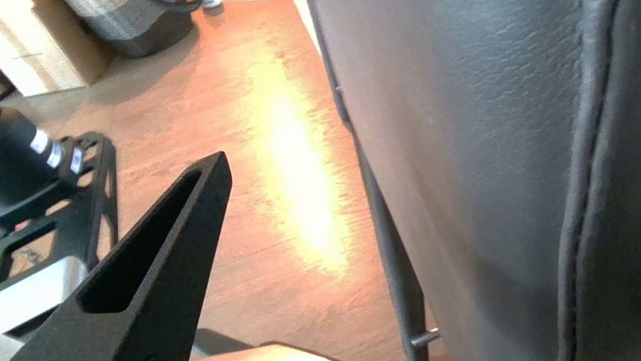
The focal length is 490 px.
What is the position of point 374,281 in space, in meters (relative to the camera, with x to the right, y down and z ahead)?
(0.107, 0.194, 0.933)

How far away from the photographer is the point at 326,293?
3.092 feet

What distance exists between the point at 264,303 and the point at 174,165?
23.92 inches

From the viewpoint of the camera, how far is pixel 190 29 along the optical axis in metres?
2.076

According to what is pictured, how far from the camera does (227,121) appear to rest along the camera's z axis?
1.490 meters

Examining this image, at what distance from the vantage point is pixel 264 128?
1409 mm

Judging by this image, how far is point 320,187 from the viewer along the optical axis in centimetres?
116.2

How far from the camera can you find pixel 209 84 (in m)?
1.697

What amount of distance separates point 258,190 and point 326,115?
0.302 m

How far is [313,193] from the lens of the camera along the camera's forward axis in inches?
45.51

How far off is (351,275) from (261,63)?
0.967 meters

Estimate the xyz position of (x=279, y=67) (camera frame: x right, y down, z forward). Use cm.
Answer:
(-12.8, -37.0, 163.3)

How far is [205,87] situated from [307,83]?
1.261 feet

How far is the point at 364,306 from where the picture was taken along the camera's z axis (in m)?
0.894

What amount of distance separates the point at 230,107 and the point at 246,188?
39.8 cm

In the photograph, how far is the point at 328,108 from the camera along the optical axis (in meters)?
1.385

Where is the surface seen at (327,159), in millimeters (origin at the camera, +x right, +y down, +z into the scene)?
(23, -53, 1228)
